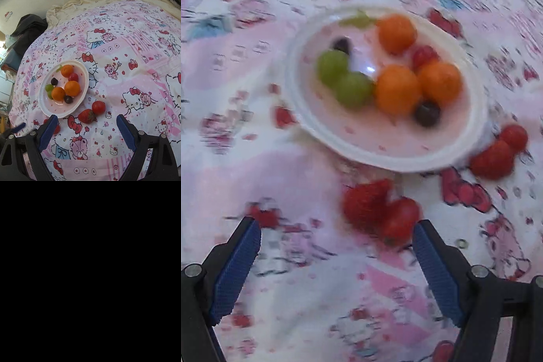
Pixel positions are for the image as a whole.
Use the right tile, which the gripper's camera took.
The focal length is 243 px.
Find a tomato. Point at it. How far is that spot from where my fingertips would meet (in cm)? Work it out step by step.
Where the fingertips would meet: pixel (335, 221), depth ≈ 13.1 cm
Tomato: pixel (400, 219), depth ≈ 15.5 cm
Ahead = object depth - fingertip depth = 15.5 - 13.1 = 2.4 cm
Right of the fingertips ≈ 4.3 cm
Down from the fingertips ≈ 0.6 cm
Straight-line distance = sqrt(ahead^2 + right^2 + down^2) = sqrt(2.4^2 + 4.3^2 + 0.6^2) = 5.0 cm
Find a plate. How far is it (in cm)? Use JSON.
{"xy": [439, 144], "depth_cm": 19.2}
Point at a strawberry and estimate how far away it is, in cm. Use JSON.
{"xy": [365, 205], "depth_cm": 15.3}
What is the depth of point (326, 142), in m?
0.165
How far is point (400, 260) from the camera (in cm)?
15.3
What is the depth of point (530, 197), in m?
0.173
